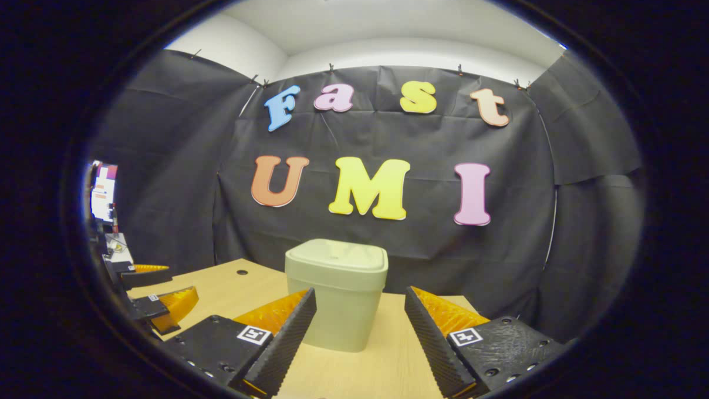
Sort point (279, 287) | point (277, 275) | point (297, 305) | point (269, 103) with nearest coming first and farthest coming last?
point (297, 305) → point (279, 287) → point (277, 275) → point (269, 103)

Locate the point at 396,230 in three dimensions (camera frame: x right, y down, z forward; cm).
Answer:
(18.1, 14.9, 78.1)

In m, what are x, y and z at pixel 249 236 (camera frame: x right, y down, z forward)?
(-0.566, 0.216, 0.870)

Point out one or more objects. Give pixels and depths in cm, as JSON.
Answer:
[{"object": "green garbage bin", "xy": [337, 291], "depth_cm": 30.5}]

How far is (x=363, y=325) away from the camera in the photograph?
0.305m

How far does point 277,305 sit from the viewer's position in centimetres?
10.5

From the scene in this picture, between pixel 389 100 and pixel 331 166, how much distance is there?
516 mm

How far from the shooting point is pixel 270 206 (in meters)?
0.877

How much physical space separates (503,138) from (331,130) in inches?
34.78

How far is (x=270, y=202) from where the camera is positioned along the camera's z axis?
34.65 inches

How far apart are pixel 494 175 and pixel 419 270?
0.585 meters

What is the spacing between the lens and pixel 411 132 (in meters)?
0.822

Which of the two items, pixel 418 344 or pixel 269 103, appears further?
pixel 269 103

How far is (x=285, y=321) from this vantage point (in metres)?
0.085

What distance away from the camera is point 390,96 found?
856 millimetres

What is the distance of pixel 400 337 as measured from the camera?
1.278 feet

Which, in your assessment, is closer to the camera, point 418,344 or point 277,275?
point 418,344
